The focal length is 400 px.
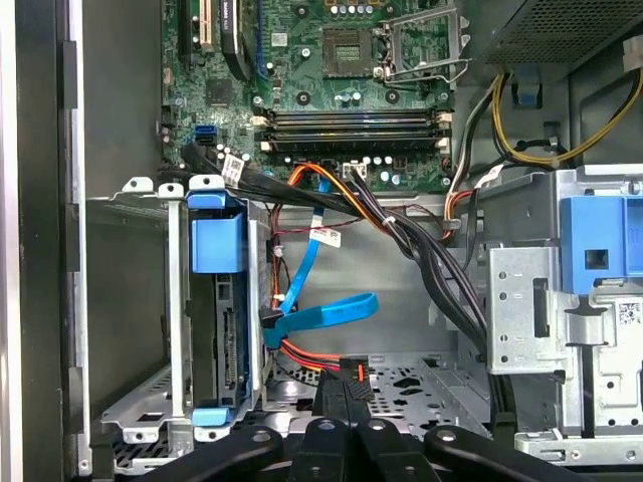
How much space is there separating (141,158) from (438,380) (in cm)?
26.5

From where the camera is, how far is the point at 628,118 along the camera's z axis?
27.0cm

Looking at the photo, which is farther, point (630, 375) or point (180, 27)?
point (180, 27)

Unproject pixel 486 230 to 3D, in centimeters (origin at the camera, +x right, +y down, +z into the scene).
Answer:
(11.5, -1.0, 27.4)

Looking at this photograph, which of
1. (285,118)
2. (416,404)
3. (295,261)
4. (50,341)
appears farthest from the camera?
(295,261)

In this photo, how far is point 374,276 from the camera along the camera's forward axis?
0.353m

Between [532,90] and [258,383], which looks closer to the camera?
[258,383]

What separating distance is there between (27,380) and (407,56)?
34.0 centimetres

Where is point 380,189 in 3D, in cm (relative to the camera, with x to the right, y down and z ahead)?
(5.2, -4.8, 33.7)

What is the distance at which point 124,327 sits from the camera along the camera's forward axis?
0.849 feet

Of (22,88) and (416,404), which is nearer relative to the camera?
(22,88)

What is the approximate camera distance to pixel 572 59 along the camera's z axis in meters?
0.301

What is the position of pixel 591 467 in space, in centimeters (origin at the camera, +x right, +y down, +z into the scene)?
(12.9, 10.5, 18.7)

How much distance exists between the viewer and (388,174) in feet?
1.096

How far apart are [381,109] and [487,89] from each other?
0.099 meters

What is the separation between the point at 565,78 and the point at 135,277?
389 millimetres

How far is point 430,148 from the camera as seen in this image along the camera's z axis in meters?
0.329

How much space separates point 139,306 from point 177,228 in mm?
120

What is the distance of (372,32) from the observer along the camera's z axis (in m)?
0.334

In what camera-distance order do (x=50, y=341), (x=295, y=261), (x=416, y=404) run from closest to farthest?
(x=50, y=341) < (x=416, y=404) < (x=295, y=261)

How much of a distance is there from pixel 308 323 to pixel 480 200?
14.8cm

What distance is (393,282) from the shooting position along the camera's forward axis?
1.156ft

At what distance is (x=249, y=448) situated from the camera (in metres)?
0.102
